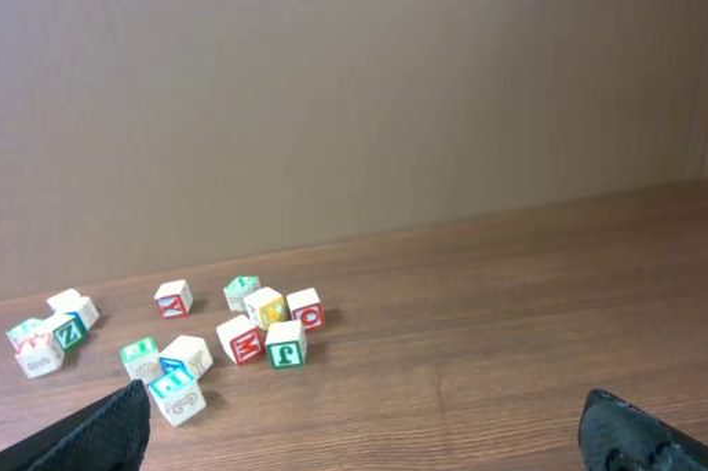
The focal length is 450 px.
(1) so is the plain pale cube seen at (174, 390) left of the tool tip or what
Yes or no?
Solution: Yes
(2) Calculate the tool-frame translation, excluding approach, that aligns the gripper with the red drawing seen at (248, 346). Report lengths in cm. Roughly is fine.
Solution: 11cm left, 19cm down
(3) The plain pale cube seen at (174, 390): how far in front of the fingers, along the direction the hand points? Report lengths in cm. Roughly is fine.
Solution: 20cm
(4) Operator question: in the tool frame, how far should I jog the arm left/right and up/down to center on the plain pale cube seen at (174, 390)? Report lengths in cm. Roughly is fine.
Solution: 15cm left, 18cm down
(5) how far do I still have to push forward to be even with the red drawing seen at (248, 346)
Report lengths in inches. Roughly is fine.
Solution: 11in
